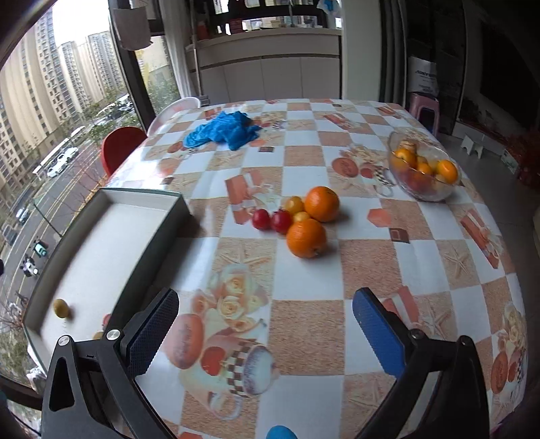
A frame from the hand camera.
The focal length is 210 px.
how far away is the spot at [189, 82] from the camera in this shot 123.5 centimetres.
Between the spot at [386, 326] and the spot at [189, 82], how far is it? 178.9 centimetres.
Which of the spot at [113, 213] and the spot at [386, 326] is at the greater distance from the camera? The spot at [113, 213].
Need depth of the spot at [227, 407] from the camera. 11.6 centimetres.
Which of the spot at [198, 137] and the spot at [428, 287] is at the greater distance from the camera? The spot at [198, 137].
